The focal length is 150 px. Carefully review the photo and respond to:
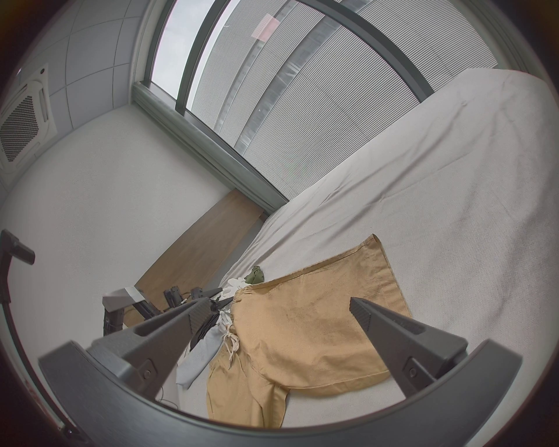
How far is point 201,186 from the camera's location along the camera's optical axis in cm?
133.6

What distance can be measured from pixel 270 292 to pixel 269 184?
1137mm

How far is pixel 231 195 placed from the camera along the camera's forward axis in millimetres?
1427

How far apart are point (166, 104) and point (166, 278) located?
1699mm

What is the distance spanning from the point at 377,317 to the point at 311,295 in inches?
9.86

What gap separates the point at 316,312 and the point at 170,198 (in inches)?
54.84

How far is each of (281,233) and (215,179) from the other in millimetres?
1054

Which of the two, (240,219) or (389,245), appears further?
(240,219)

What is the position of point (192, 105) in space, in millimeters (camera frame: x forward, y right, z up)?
(1195, -915, 1257)

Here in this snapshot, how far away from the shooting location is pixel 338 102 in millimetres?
770

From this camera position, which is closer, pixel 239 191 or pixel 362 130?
pixel 362 130

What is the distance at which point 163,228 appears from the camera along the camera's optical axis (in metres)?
1.013

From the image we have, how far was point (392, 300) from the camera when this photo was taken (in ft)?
0.510

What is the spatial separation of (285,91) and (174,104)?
1.307 metres

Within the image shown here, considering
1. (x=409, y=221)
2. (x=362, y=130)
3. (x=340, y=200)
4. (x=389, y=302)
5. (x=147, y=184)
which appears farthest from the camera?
(x=147, y=184)

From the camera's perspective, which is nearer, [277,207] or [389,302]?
[389,302]

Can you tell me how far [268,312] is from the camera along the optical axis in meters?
0.350

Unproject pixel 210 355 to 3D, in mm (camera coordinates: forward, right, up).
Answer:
(387, -233, -449)

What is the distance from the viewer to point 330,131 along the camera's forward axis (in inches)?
36.10

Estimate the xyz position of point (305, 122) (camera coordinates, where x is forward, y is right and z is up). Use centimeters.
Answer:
(95.4, 19.1, 73.0)

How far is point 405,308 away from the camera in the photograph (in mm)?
135

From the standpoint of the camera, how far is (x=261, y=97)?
0.949 meters

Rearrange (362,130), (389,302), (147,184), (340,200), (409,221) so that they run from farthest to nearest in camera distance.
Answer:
(147,184), (362,130), (340,200), (409,221), (389,302)
